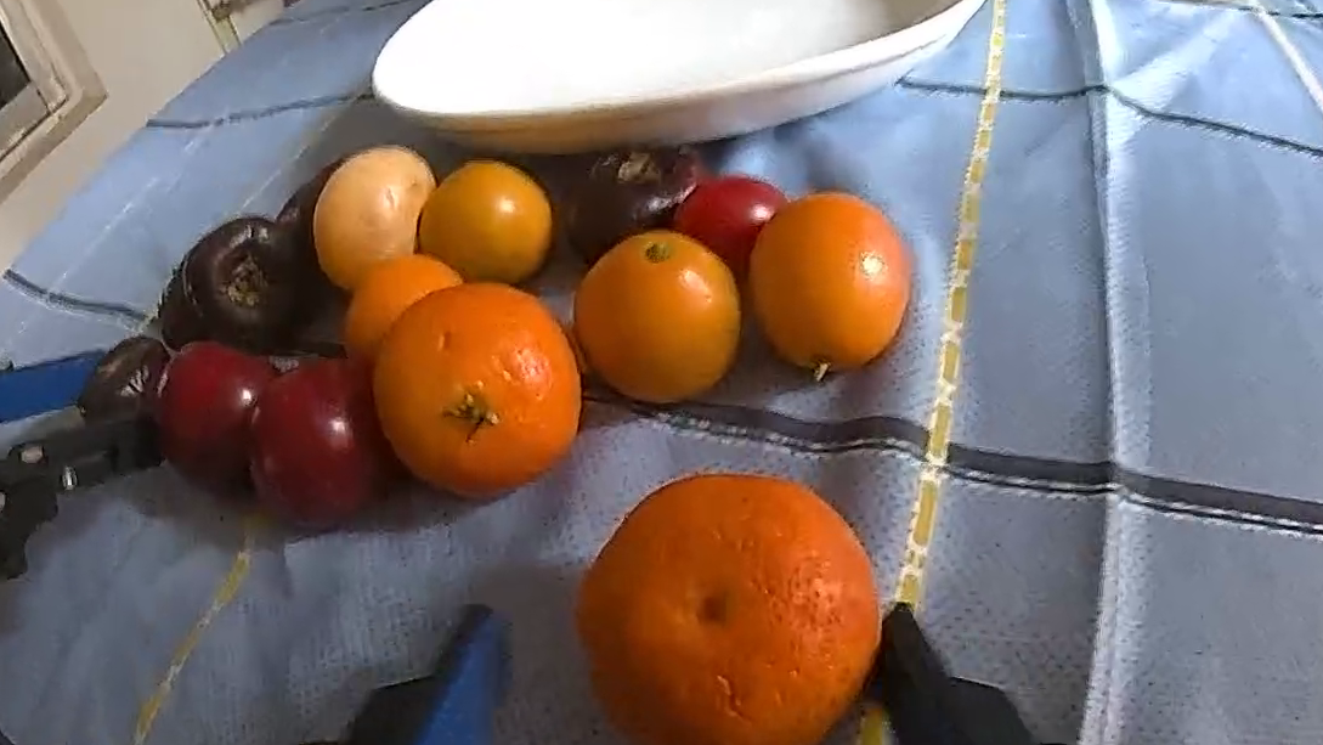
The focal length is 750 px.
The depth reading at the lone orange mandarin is 0.097 metres.
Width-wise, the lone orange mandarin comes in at 0.043 metres.
